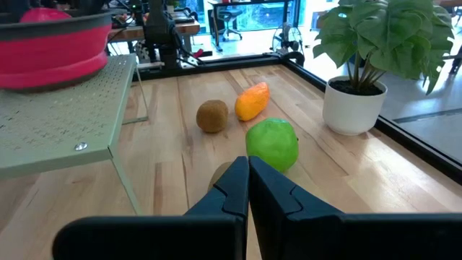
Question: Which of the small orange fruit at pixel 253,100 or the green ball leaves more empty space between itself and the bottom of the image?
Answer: The small orange fruit

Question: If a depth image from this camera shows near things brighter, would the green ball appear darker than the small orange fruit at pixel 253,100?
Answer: No

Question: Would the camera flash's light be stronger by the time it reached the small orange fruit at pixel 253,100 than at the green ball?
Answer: No

